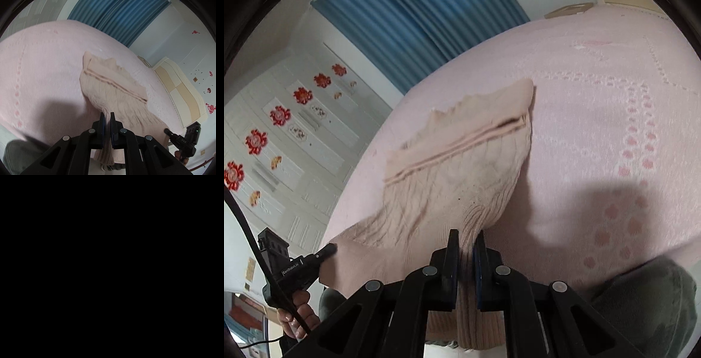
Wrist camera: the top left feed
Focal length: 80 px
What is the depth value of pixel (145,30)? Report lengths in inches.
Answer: 63.6 inches.
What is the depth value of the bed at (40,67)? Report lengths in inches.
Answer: 7.9 inches.
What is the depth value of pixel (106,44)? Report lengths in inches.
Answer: 30.6 inches.
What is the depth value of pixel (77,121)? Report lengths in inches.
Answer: 7.2 inches.
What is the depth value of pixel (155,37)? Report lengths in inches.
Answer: 67.7 inches.
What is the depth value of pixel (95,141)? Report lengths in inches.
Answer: 2.7 inches.
